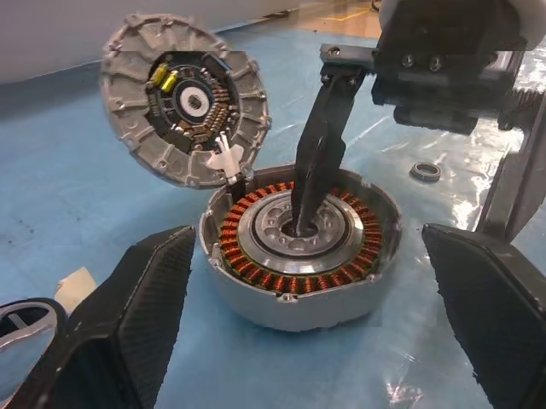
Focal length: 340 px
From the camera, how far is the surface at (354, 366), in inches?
5.4 inches.

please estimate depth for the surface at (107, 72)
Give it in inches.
5.6 inches.

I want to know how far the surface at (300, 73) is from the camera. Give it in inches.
17.3 inches.

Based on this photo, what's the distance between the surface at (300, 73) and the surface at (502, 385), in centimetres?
43.1 centimetres.

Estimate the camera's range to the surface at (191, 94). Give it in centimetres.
17.3 centimetres.

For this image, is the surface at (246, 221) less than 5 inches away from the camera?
No.

